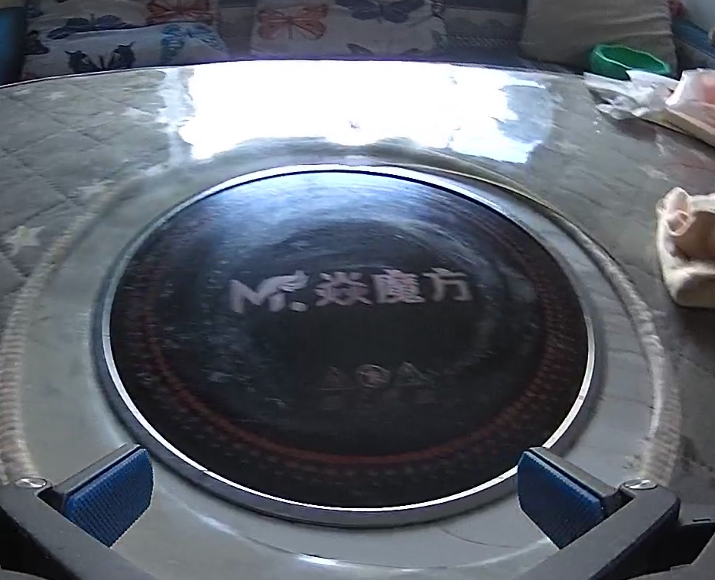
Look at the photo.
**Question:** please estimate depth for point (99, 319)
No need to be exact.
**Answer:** around 23cm

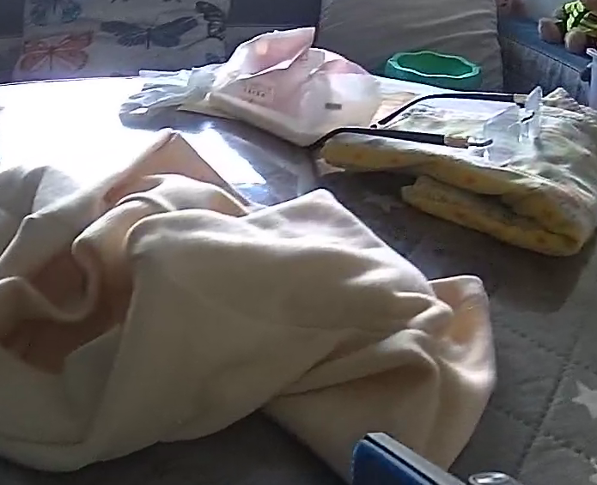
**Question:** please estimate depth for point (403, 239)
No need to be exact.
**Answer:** around 36cm

